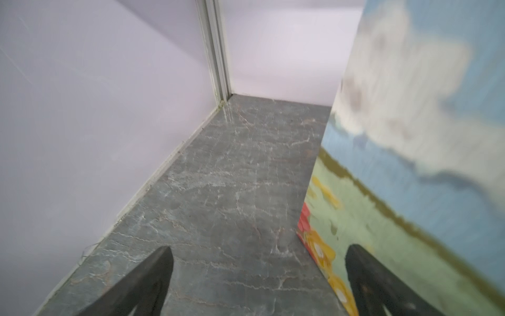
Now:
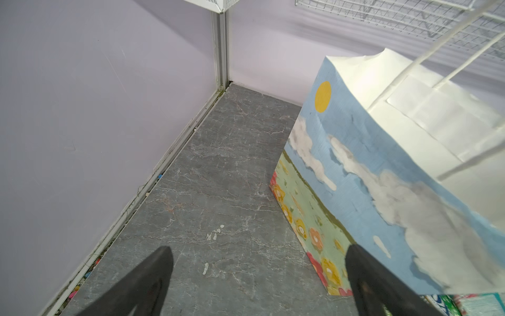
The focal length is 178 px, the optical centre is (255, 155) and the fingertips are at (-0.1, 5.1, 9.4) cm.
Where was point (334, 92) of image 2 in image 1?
out of view
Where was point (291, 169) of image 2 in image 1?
[348, 191]
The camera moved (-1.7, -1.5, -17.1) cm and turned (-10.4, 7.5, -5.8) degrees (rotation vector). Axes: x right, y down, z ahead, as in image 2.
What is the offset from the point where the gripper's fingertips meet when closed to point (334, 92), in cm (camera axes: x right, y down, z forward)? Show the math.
Match in image 1: out of view, so can't triangulate
Depth by eye ≈ 17.2 cm
Right of the camera ≈ 7.6 cm
Down from the camera ≈ -5.7 cm
Offset = (right, down, depth) - fingertips = (7.6, -5.7, 17.2) - (-0.1, 5.1, 9.4) = (7.7, -10.8, 7.8) cm
Would closing now pinch that exact spot? no
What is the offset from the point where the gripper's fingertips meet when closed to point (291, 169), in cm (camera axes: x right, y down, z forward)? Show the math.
Match in image 1: (348, 191)
Lens distortion: small
Corrected for the turn = (348, 191) rotated by (10.4, -7.5, 5.8) degrees = (316, 165)
Shift in x = 316 - 291 = 25 px
Pixels from centre = 316 - 255 = 61 px
Depth = (focal length × move right - pixels from centre × move ahead) / shift = (178 × (-1.7) - 61 × (-17.1)) / 25 = (-302.6 - (-1043.1)) / 25 = 740.5 / 25 = 29.6 cm
Right of the camera ≈ 5.9 cm
Down from the camera ≈ 2.1 cm
Offset = (right, down, depth) - fingertips = (5.9, 2.1, 29.6) - (-0.1, 5.1, 9.4) = (6.0, -3.0, 20.2) cm
Would closing now pinch that exact spot? no
